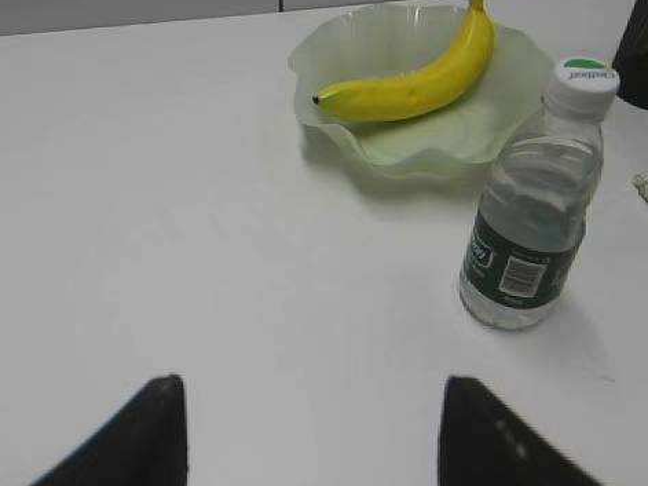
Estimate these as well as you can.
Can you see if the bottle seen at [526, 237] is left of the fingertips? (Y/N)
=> N
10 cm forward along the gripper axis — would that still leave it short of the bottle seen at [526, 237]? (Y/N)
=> Y
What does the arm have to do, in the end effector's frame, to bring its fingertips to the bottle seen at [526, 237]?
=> 12.0 cm to the right / 5.5 cm down / 24.1 cm forward
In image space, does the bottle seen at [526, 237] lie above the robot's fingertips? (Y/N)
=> Y
